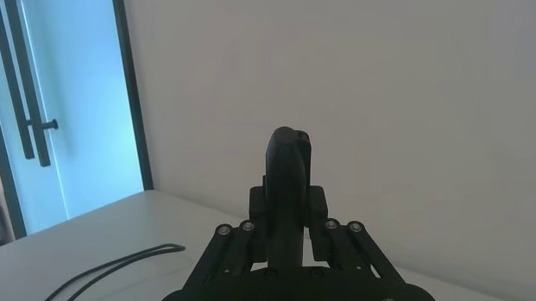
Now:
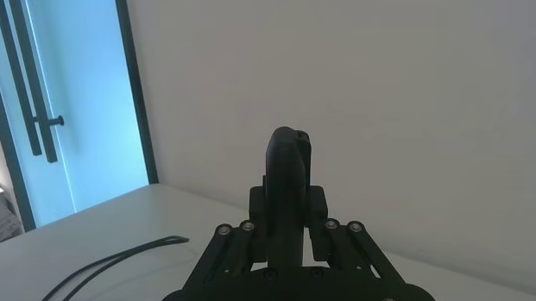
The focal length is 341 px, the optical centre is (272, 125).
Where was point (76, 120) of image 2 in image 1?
[71, 124]
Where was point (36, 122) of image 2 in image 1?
[30, 125]
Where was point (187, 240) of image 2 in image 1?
[183, 248]
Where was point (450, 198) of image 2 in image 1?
[448, 208]
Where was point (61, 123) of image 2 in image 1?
[55, 127]
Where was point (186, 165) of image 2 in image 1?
[183, 171]
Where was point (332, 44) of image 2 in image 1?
[332, 53]
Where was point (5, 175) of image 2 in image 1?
out of view
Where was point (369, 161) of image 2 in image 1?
[368, 170]
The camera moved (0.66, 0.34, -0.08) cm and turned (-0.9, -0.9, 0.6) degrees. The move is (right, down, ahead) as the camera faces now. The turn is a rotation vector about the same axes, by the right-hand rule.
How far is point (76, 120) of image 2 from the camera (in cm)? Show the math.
In image 1: (71, 124)
Lens distortion: small
With the camera's turn undone = (71, 124) rotated by (0.9, 0.9, -0.6) degrees = (78, 121)
Shift in x = 78 − 76 = 2 px, too small to triangulate
Depth ≈ 116.7 cm
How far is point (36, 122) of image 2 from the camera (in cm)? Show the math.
In image 1: (30, 125)
Lens distortion: small
With the camera's turn undone = (30, 125) rotated by (0.9, 0.9, -0.6) degrees = (38, 122)
Shift in x = 38 − 36 = 2 px, too small to triangulate
Depth ≈ 127.6 cm
